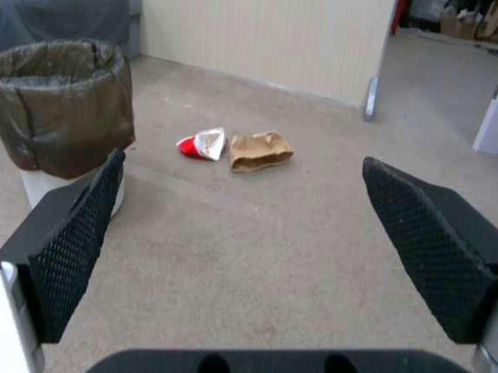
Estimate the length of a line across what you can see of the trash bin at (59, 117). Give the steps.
Real size ≈ 28.2 cm
Edge pixels: (52, 42), (65, 178)
Apparent size = √((65 − 52)² + (178 − 42)²) = 137 px
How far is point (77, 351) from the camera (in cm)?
43.8
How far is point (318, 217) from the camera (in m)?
0.730
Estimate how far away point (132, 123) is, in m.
0.616
